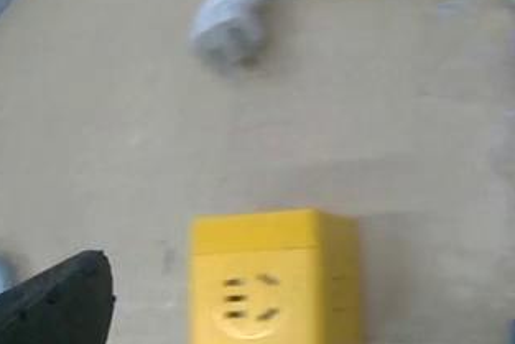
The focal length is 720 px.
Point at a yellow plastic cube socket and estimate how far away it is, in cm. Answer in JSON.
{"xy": [273, 259], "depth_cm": 28.5}
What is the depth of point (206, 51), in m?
0.350
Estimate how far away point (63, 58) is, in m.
0.413
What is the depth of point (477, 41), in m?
0.338
